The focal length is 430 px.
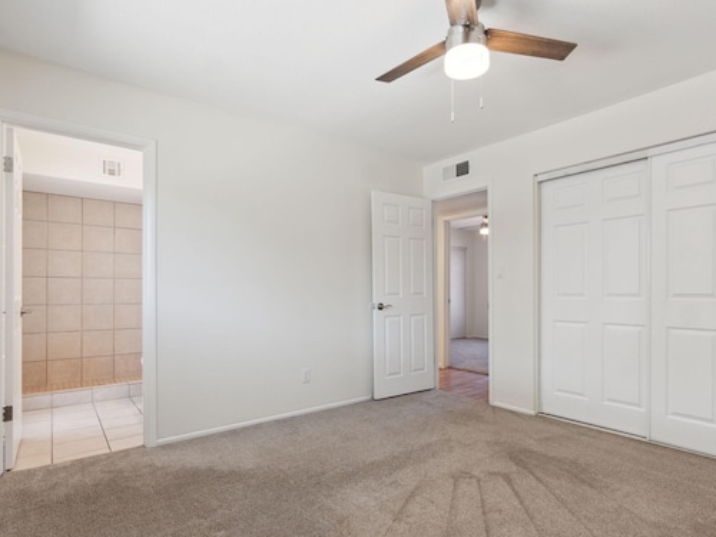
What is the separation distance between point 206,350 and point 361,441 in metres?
1.36

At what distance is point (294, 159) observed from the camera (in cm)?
387

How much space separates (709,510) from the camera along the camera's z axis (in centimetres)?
195

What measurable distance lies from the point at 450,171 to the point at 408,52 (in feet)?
6.69

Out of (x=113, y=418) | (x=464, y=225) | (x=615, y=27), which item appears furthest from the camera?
(x=464, y=225)

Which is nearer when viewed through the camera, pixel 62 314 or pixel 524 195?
pixel 524 195

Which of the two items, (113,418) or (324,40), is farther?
(113,418)

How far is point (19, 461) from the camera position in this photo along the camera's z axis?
2.96m

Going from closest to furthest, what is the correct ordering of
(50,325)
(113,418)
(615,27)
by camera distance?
(615,27)
(113,418)
(50,325)

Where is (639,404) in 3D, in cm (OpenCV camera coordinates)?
(207, 100, 297)

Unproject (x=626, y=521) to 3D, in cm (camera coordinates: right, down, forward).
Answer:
(126, 119, 188)

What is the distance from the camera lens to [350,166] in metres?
4.22

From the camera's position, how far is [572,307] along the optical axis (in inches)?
135

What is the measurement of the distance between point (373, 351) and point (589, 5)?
318 cm

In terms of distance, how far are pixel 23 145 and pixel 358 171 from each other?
3.01m

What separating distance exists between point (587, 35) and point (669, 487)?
99.7 inches

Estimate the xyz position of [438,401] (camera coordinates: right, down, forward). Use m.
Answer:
(0.80, 1.30, 4.11)

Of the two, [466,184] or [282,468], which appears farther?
[466,184]

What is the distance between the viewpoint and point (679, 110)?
277 centimetres

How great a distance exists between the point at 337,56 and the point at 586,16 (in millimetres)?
1386

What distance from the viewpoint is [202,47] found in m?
2.63

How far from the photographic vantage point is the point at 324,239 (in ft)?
13.2

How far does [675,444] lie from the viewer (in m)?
2.74
